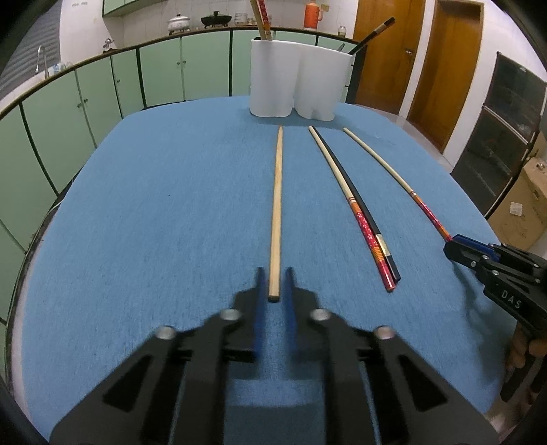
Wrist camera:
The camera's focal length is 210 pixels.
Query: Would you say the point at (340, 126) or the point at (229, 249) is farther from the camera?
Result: the point at (340, 126)
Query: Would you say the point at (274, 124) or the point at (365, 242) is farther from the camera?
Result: the point at (274, 124)
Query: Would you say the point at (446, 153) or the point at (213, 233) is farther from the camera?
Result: the point at (446, 153)
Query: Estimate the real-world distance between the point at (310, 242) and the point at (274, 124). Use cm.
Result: roughly 19.9 cm
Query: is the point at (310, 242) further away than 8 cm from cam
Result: yes
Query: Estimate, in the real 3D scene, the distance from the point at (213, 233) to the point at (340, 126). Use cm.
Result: roughly 26.9 cm
